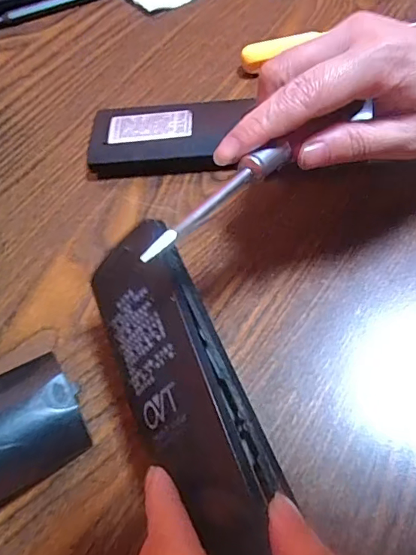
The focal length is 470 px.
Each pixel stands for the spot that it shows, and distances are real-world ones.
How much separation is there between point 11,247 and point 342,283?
195mm

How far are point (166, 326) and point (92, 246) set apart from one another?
11.6 cm

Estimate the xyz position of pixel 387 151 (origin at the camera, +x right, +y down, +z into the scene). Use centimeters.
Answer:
(7.8, -5.5, 19.0)

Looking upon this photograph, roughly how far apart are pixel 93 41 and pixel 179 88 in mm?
98

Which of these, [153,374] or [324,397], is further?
[324,397]

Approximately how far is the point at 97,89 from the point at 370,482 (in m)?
0.31

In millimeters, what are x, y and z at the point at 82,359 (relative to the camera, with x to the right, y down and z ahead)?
(-62, 40, 252)

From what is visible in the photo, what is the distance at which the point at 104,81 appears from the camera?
0.35m

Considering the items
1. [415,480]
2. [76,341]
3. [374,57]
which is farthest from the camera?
[76,341]

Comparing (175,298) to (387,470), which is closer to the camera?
(175,298)

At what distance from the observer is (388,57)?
16.8 centimetres

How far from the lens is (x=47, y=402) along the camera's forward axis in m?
0.23

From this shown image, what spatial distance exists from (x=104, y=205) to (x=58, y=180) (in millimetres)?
41

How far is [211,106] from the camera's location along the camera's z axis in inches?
12.13

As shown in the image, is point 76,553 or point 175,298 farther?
point 76,553

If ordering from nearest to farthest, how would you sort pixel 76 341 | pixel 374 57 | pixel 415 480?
pixel 374 57 → pixel 415 480 → pixel 76 341

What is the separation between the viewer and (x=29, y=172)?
0.32m

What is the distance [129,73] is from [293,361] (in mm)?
255

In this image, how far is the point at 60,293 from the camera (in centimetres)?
27.1

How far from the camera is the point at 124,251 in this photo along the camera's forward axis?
20.3 centimetres

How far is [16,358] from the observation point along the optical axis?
259 millimetres

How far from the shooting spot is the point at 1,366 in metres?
0.26

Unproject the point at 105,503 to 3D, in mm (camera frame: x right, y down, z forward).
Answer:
(-42, 96, 221)
